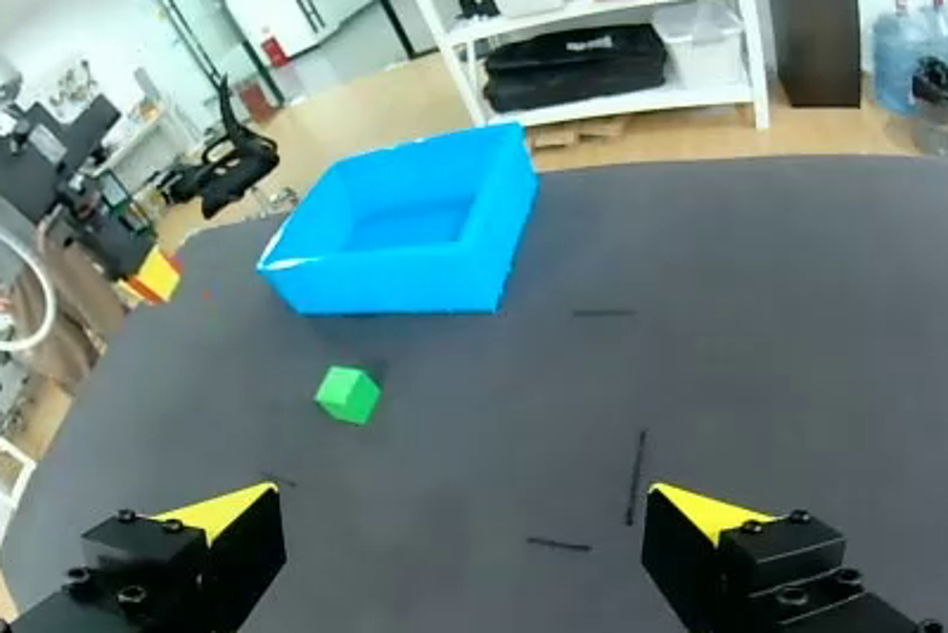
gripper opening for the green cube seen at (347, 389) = 4.5 centimeters
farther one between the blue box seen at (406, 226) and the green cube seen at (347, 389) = the blue box
